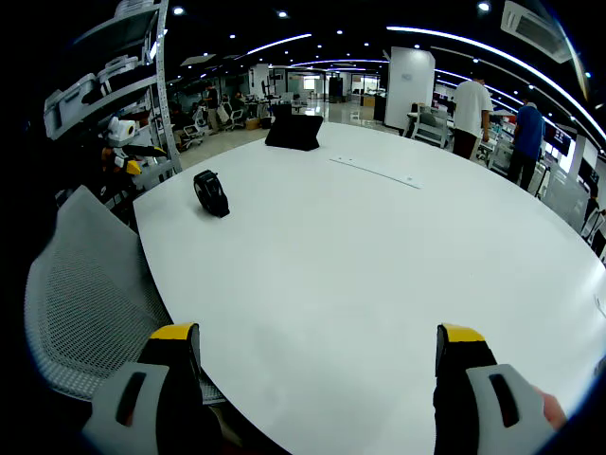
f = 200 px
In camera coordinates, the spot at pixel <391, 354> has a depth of 19 cm.
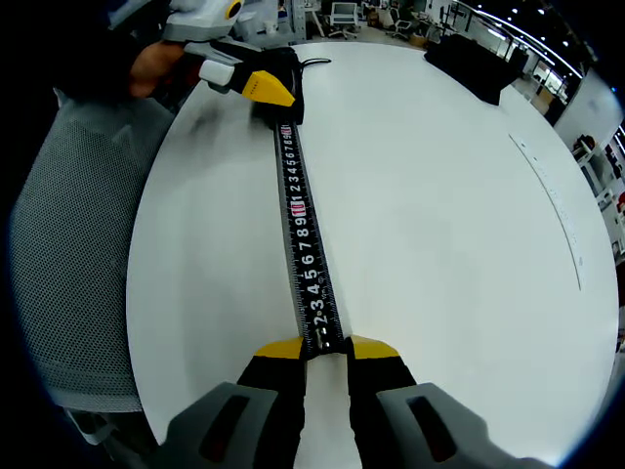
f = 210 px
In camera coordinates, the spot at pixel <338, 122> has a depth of 21 cm.
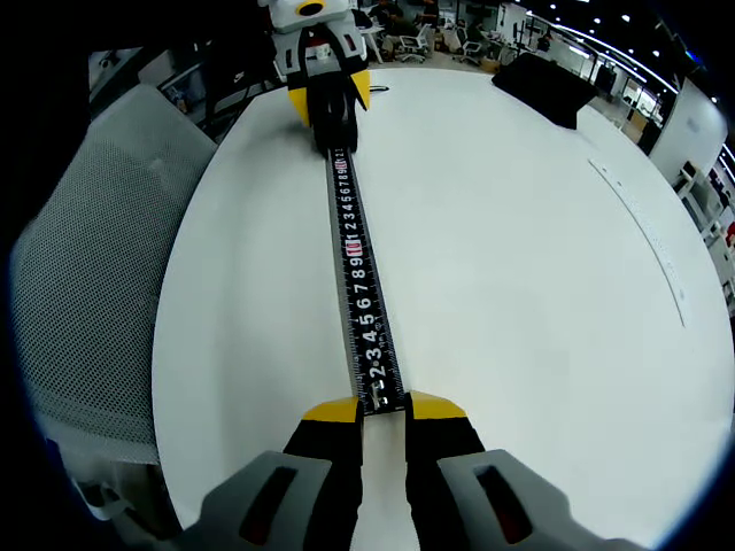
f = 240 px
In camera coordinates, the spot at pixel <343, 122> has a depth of 20 cm.
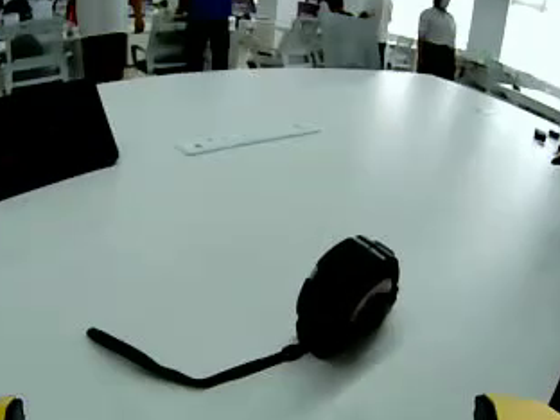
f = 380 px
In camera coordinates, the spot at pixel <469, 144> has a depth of 85 cm.
